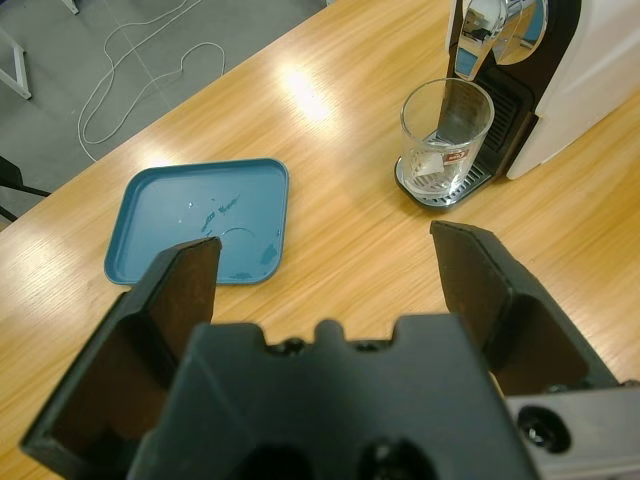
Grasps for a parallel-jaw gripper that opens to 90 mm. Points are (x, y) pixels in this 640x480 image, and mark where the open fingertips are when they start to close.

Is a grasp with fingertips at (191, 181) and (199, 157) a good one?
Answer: Yes

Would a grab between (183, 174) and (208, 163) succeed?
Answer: No

